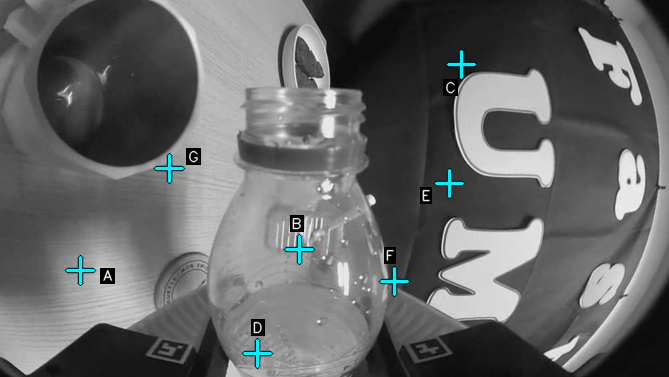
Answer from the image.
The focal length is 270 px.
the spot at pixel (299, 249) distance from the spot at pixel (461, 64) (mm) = 698
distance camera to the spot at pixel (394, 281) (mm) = 616
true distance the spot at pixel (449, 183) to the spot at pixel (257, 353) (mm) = 585
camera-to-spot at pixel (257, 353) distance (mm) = 82
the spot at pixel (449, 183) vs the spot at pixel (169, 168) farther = spot at pixel (449, 183)
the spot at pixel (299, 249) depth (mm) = 85
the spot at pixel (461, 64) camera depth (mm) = 570
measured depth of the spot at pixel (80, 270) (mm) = 131
